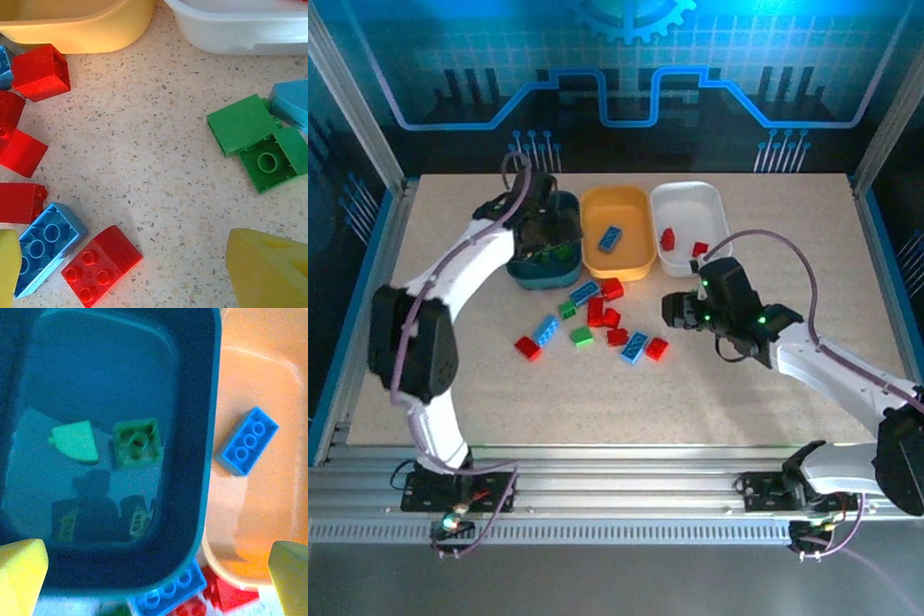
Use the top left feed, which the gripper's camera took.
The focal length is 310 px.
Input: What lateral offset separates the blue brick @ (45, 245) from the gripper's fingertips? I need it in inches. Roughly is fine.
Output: left: 2
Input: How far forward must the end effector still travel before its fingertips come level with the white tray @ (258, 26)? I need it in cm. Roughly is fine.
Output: 13
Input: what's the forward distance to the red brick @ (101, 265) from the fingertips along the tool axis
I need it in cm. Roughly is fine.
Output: 8
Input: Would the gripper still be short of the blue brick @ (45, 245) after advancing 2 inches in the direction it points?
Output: yes
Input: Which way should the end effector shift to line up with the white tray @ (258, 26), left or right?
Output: right
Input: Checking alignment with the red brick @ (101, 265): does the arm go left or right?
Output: left
